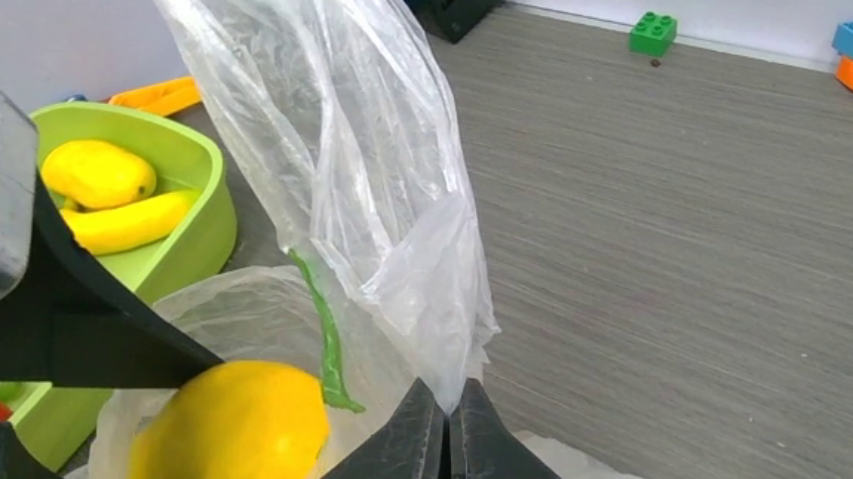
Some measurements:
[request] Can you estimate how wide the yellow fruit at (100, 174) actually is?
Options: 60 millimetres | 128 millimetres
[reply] 60 millimetres
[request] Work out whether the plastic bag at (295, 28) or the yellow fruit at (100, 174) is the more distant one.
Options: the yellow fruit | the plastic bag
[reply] the yellow fruit
